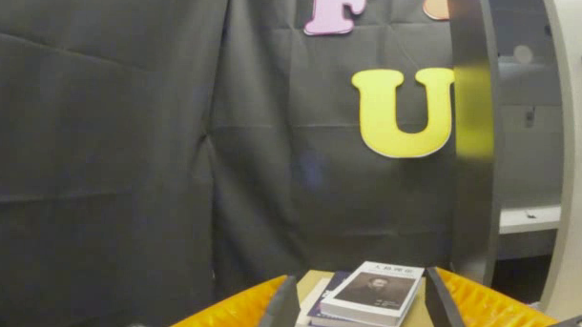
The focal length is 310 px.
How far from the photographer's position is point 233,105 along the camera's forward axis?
1054 millimetres

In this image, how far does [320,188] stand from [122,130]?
65.2cm

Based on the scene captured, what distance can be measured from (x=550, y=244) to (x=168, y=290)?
1.111m

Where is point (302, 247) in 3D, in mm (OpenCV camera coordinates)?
(32, 342, 1059)

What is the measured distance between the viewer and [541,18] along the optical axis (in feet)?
1.741

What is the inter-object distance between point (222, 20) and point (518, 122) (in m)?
1.115

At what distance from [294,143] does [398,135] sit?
0.348m

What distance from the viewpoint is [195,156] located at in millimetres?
1018

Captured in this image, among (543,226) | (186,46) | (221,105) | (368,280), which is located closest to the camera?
(543,226)

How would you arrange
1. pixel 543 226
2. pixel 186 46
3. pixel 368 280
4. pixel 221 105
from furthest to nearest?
pixel 221 105
pixel 186 46
pixel 368 280
pixel 543 226

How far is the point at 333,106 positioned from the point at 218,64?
472mm

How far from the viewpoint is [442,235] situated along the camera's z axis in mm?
896

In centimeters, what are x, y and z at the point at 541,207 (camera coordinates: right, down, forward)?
(49.1, 12.2, 45.7)

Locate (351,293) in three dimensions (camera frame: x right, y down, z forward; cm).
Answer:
(12.0, 33.9, 62.9)

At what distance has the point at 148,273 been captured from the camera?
792mm

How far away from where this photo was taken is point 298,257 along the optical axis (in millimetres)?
1081

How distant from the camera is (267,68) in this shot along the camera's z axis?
105.2 centimetres

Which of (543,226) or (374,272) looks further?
(374,272)

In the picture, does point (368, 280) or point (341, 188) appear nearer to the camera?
point (368, 280)

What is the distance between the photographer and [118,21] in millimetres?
681

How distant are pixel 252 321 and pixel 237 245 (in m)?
1.031

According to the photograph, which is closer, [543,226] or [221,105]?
[543,226]

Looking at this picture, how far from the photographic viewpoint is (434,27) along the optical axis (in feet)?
2.868
